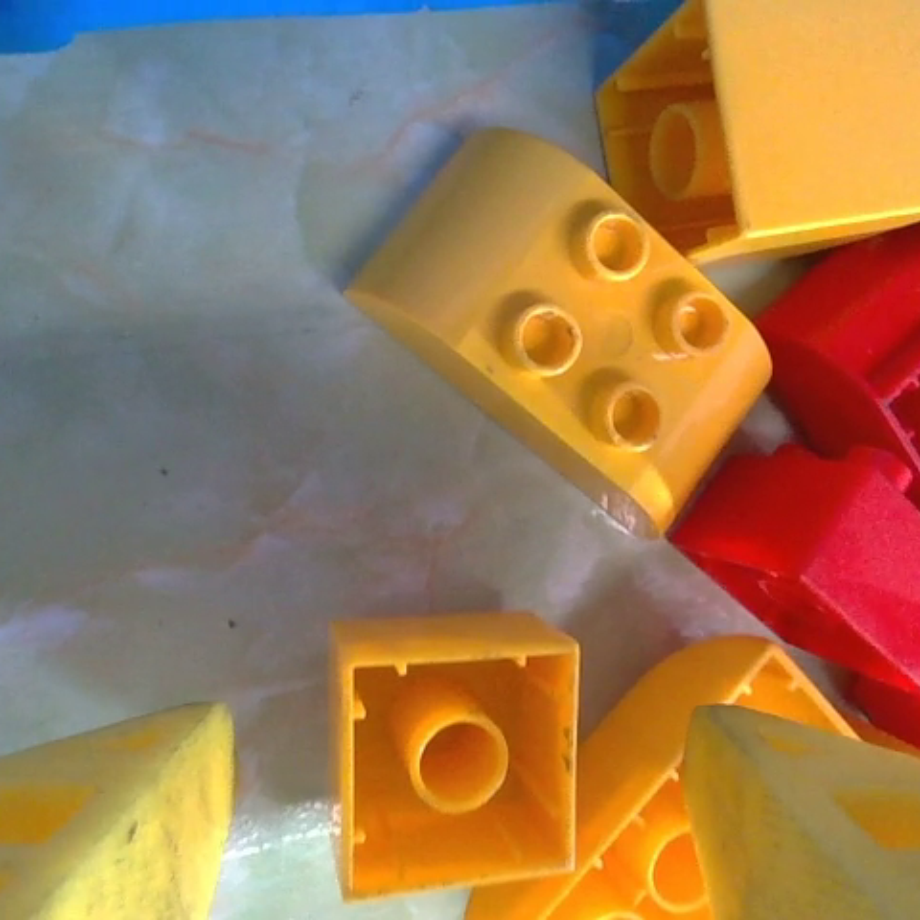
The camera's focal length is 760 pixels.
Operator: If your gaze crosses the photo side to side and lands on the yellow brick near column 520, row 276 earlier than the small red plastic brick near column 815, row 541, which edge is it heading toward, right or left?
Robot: right
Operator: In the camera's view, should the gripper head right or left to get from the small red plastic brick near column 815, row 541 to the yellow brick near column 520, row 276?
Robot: left
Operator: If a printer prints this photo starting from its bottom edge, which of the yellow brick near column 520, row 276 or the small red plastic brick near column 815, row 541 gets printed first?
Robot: the small red plastic brick
